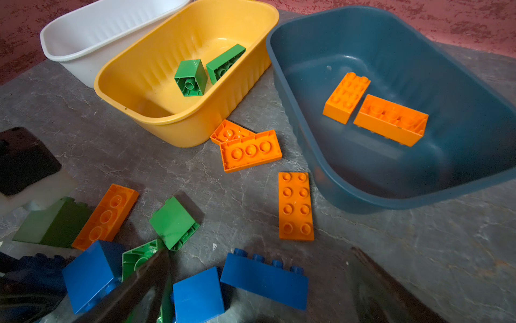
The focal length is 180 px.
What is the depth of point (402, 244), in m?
0.163
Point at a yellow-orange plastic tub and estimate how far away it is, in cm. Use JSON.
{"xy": [135, 83], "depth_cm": 26.7}
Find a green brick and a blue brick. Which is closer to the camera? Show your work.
Green brick: at (174, 225), depth ≈ 17.6 cm
Blue brick: at (280, 285), depth ≈ 13.1 cm
Comparison: 13.1 < 17.6
Closer: blue brick
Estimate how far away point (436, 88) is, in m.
0.191
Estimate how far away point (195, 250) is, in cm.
17.8
